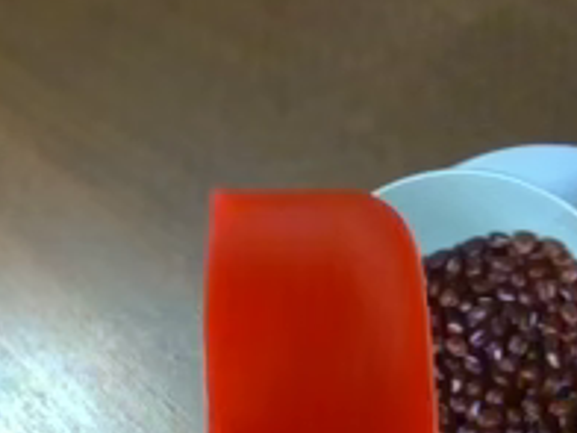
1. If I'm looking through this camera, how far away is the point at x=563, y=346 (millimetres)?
Roughly 300 mm from the viewpoint.
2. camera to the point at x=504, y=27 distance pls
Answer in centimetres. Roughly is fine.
The point at x=504, y=27 sits about 38 cm away.
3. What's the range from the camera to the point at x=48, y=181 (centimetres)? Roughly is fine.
Approximately 52 cm.
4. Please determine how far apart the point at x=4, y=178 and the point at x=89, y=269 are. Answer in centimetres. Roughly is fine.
Approximately 9 cm.
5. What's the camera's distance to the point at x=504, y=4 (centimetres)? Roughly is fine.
I'd estimate 39 cm.
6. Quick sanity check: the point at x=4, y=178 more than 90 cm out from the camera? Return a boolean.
false
